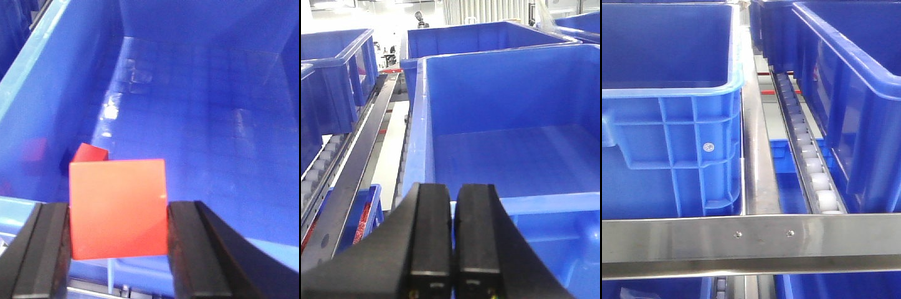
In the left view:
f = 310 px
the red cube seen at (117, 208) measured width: 33 millimeters
